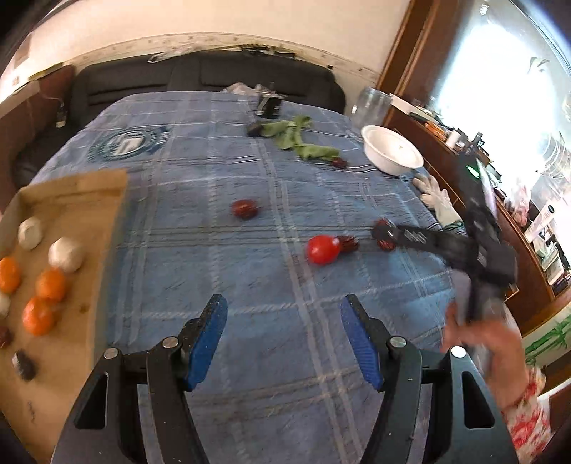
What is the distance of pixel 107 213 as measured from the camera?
18.2 cm

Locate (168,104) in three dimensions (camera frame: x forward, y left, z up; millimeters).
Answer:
(400, 278, 326)

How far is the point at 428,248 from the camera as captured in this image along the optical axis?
0.473 feet

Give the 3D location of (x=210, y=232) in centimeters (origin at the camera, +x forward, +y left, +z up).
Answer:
(20.9, 7.4, 0.8)

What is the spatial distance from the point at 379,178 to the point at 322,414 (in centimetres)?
36.1

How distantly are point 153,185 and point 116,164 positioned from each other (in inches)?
4.17

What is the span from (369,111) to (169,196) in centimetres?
48.9

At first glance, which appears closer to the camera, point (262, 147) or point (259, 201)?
point (259, 201)

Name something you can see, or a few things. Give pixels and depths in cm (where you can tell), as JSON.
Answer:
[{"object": "big blue checked cloth", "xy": [221, 213], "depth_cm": 22.8}, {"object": "flat brown cardboard tray", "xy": [89, 221]}, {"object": "small shiny red tomato", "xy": [323, 248], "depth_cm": 20.5}]

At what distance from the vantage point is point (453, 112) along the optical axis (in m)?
0.72

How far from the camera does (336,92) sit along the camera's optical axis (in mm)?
1106

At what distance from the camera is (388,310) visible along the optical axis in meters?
0.20

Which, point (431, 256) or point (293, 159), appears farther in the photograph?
point (293, 159)

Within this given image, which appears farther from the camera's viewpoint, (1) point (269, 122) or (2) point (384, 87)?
(2) point (384, 87)

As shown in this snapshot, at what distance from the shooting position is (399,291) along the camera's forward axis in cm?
21.9

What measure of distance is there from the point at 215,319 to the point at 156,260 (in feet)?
0.40

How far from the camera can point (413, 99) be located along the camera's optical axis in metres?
0.85

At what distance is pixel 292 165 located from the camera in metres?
0.31
